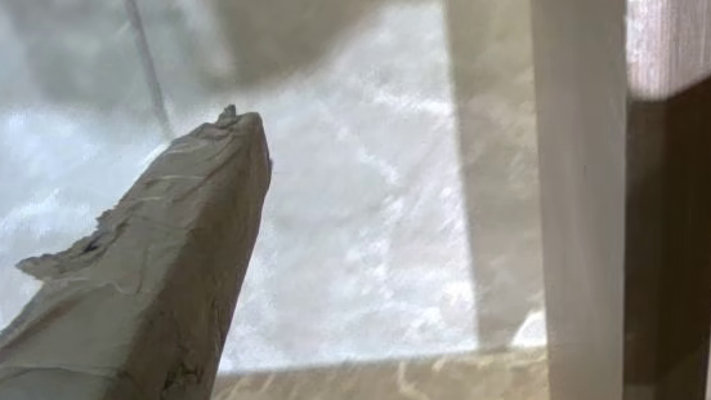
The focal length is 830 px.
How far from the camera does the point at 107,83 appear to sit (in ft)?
2.070

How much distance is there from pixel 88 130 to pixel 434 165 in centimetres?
25.1

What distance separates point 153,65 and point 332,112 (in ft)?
0.413

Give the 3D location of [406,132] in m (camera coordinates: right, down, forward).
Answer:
(0.039, -0.051, 0.626)

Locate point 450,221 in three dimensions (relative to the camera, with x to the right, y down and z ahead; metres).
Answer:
(0.076, 0.017, 0.662)

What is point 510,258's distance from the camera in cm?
67.5

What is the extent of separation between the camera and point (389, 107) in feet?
2.024

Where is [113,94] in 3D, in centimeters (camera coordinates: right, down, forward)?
(-16.6, -7.5, 63.4)

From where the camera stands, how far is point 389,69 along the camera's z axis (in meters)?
0.601

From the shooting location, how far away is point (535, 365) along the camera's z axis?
687 mm

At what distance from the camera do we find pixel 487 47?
0.585m

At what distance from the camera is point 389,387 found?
0.701m

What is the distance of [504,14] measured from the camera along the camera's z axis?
1.873 ft

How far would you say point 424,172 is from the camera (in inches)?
25.24

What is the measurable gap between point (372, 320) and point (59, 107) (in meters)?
0.288

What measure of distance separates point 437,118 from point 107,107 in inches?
9.24

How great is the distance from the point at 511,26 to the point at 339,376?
0.335 m

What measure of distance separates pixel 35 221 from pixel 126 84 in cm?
14.6
